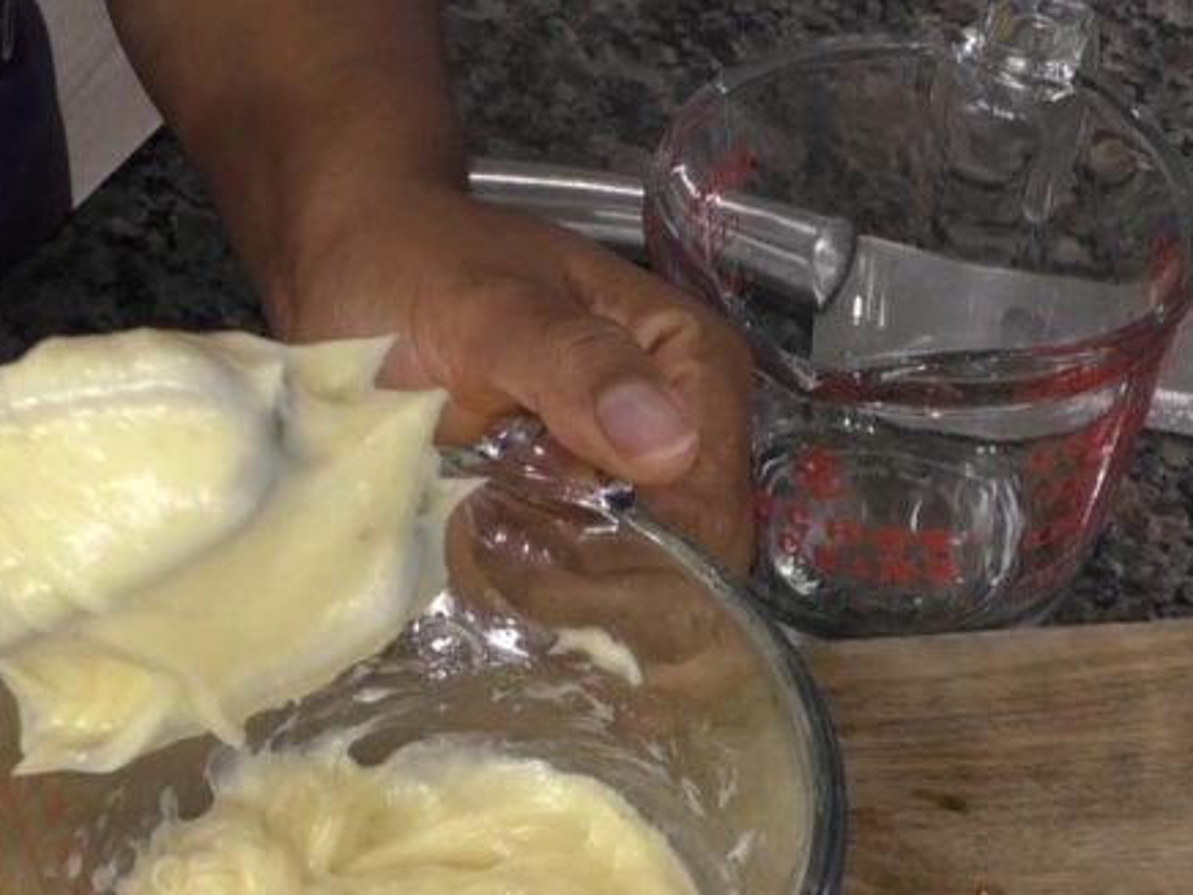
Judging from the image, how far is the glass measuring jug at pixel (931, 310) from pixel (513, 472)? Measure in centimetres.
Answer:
Estimated: 16.6 cm.
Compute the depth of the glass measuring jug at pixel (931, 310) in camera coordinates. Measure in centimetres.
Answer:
Maybe 86.9 cm.
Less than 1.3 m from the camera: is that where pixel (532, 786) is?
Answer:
yes
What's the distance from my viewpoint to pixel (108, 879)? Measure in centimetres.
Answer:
Pixel (108, 879) sits about 74.4 cm away.
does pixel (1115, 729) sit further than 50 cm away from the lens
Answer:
yes
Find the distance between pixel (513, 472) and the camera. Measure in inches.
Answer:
Maybe 28.9 in.
